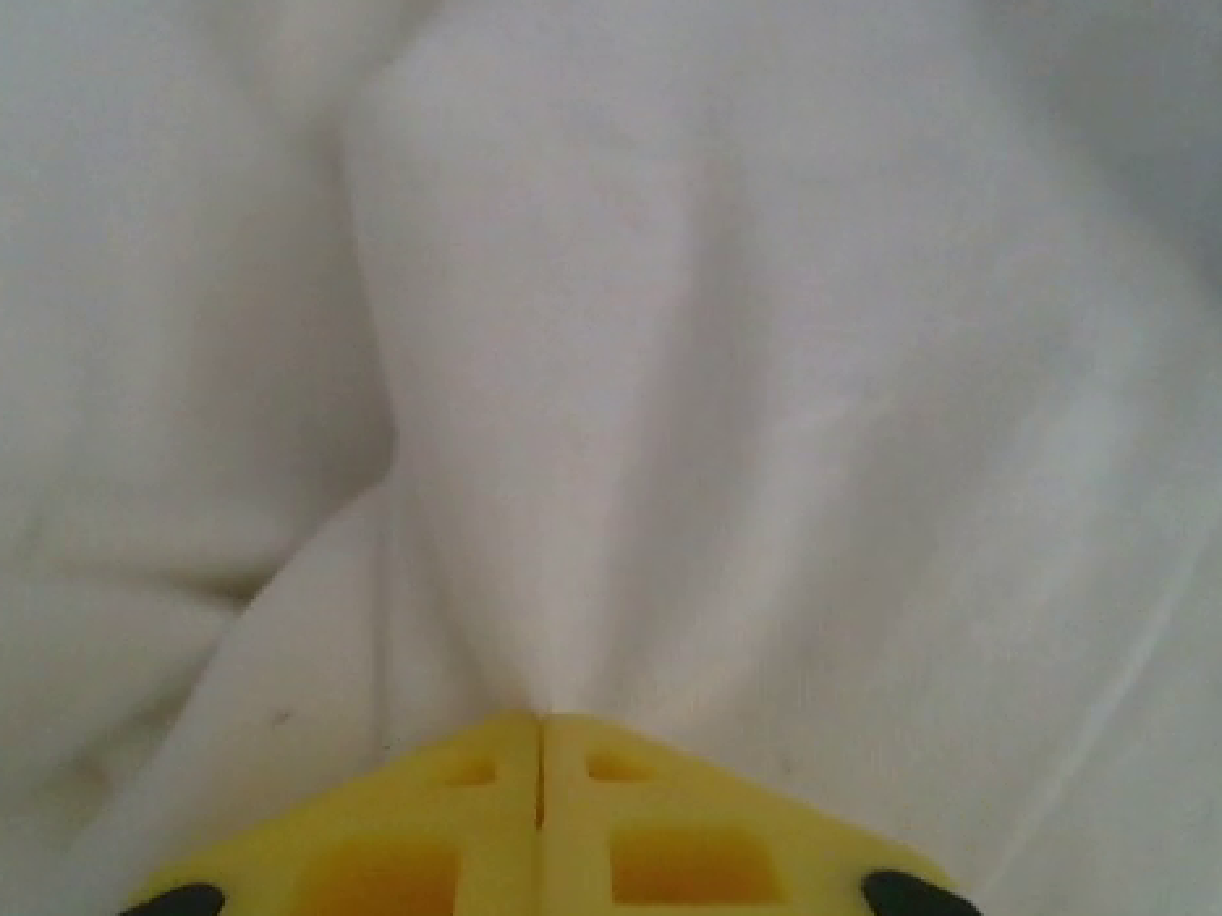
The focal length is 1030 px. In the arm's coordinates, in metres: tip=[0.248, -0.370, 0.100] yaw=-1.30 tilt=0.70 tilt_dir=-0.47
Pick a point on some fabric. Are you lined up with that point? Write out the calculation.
Fabric: pixel (493, 213)
Where the gripper would land if lowered vertically: (451, 720)
Gap right in the image ~ 0.017 m
Gap up in the image ~ 0.061 m
Image right, in the arm's axes = (cos(yaw), sin(yaw)) = (cos(-1.30), sin(-1.30)) = (0.267, -0.964)
Image up, in the arm's axes = (-sin(yaw), cos(yaw)) = (0.964, 0.267)
Move = gap right * image right + gap up * image up = 0.017 * (0.267, -0.964) + 0.061 * (0.964, 0.267) = (0.063, 0.000) m
Goal = tip + move = (0.248, -0.370) + (0.063, 0.000) = (0.311, -0.370) m
Length of the move = sqrt(0.063**2 + 0.000**2) = 0.063 m
Lined up (within 0.02 m)? 0.063 >= 0.02, so no
